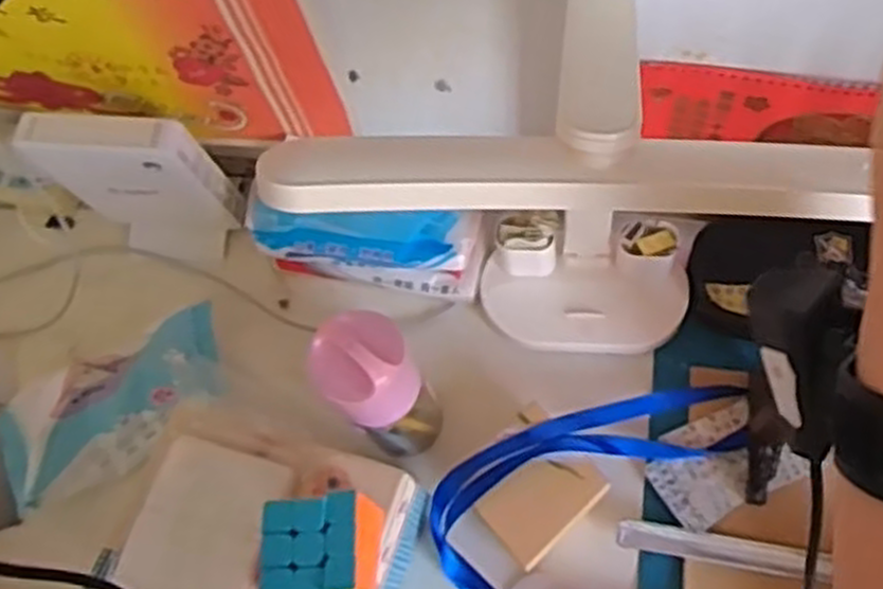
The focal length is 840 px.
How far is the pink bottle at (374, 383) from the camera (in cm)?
57.9
